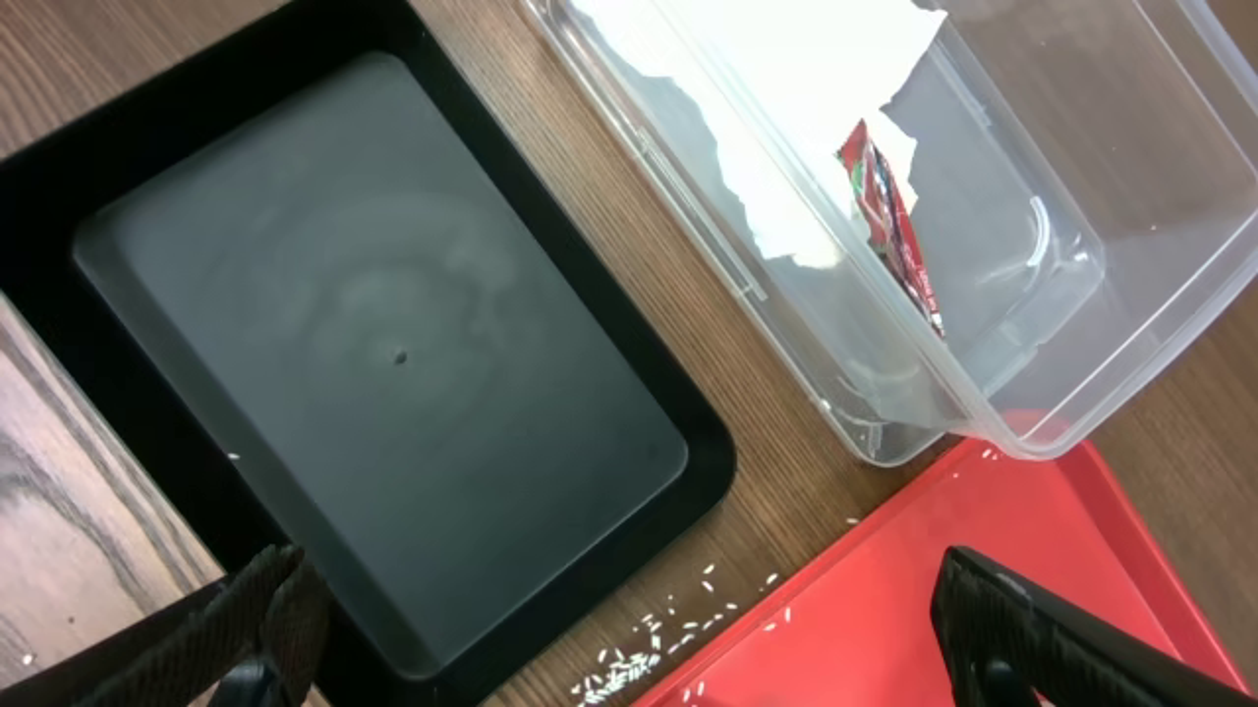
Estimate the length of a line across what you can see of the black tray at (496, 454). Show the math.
Physical size: about 28.2 cm
Edge pixels: (156, 81), (565, 626)
Size in pixels = sqrt((565 - 156)^2 + (626 - 81)^2) = 681 px
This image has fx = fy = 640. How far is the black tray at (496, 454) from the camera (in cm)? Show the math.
Depth = focal length * physical size / size in pixels = 640 * 28.2 / 681 = 26.5 cm
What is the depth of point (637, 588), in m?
0.301
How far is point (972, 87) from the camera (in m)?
0.354
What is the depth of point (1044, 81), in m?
0.328
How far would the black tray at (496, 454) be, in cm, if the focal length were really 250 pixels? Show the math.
Depth = focal length * physical size / size in pixels = 250 * 28.2 / 681 = 10.4 cm
